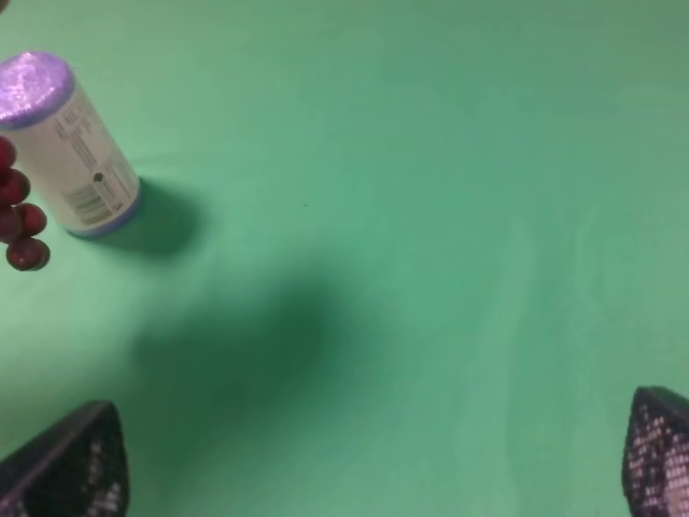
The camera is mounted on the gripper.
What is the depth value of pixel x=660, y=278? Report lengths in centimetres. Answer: 38.9 centimetres
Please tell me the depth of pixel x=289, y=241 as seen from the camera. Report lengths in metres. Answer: 0.446 metres
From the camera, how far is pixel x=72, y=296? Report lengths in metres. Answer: 0.441 metres
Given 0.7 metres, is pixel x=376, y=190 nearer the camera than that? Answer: yes
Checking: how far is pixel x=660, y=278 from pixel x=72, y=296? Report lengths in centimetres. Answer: 37.1 centimetres
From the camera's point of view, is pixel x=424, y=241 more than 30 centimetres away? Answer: yes
